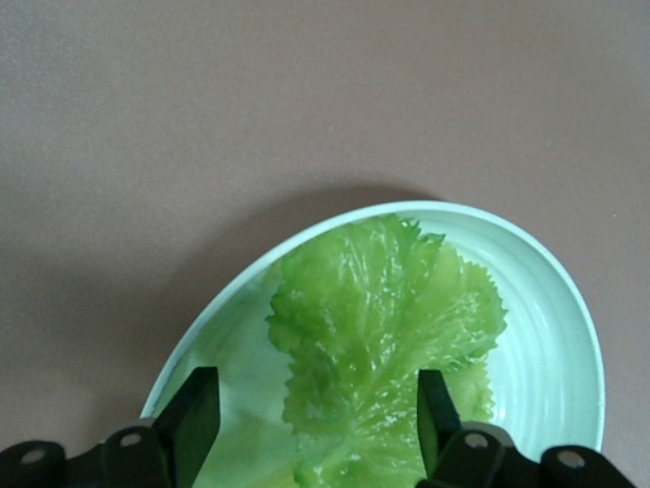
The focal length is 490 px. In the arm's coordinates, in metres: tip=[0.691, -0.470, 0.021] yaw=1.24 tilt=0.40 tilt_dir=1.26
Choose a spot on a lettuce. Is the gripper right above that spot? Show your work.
Lettuce: at (382, 333)
Where the gripper would land: (310, 400)
Gap right in the image ≈ 0.028 m
Gap up in the image ≈ 0.020 m
Image right, in the arm's axes = (cos(yaw), sin(yaw)) = (cos(1.24), sin(1.24)) = (0.325, 0.946)
Image up, in the arm's axes = (-sin(yaw), cos(yaw)) = (-0.946, 0.325)
Move = gap right × image right + gap up × image up = 0.028 × (0.325, 0.946) + 0.020 × (-0.946, 0.325) = (-0.010, 0.033) m
Target = tip + move = (0.691, -0.470) + (-0.010, 0.033) = (0.681, -0.437) m
Distance to move = √((-0.010)² + 0.033²) = 0.034 m
Lined up (within 0.02 m)? 0.034 ≥ 0.02, so no
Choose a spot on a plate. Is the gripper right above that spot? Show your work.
Plate: at (558, 333)
Where the gripper would land: (310, 400)
Gap right in the image ≈ 0.116 m
Gap up in the image ≈ 0.007 m
Image right, in the arm's axes = (cos(yaw), sin(yaw)) = (cos(1.24), sin(1.24)) = (0.325, 0.946)
Image up, in the arm's axes = (-sin(yaw), cos(yaw)) = (-0.946, 0.325)
Move = gap right × image right + gap up × image up = 0.116 × (0.325, 0.946) + 0.007 × (-0.946, 0.325) = (0.031, 0.112) m
Target = tip + move = (0.691, -0.470) + (0.031, 0.112) = (0.722, -0.358) m
Distance to move = √(0.031² + 0.112²) = 0.116 m
Lined up (within 0.02 m)? 0.116 ≥ 0.02, so no
